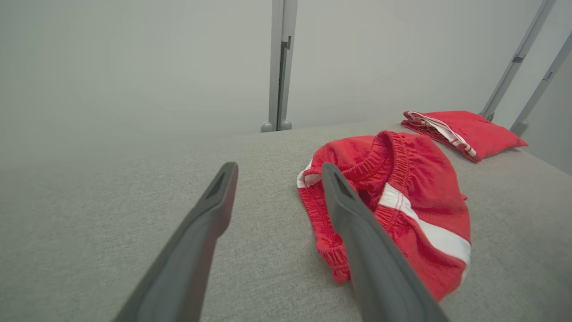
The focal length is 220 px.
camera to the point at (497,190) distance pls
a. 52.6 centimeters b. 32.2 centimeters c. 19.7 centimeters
b
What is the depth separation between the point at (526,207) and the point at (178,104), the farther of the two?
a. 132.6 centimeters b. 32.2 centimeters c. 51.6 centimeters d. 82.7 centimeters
b
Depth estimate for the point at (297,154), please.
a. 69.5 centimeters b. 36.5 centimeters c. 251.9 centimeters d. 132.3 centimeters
b
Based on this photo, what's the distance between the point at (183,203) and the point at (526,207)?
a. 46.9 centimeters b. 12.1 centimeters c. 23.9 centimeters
a
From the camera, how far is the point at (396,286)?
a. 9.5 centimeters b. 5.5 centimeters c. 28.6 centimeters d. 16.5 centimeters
b
